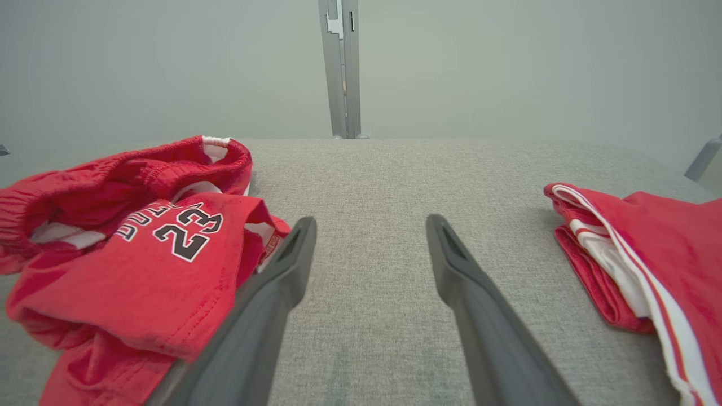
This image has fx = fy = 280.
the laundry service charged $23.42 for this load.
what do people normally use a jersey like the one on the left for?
it's normally worn for playing basketball or supporting a team.

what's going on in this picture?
a gripper is held over a grey fabric-like surface with a crumpled red jersey on the left and a folded red and white cloth item on the right.

For the log: distance between the surface at (x=97, y=310) and the spot located at (x=140, y=270)?
0.025 m

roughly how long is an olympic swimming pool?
50 metres

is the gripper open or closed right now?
it's open

closer to camera: the spot located at (x=140, y=270) or the surface at (x=208, y=195)?
the spot located at (x=140, y=270)

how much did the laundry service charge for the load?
the laundry service charged $23.42.

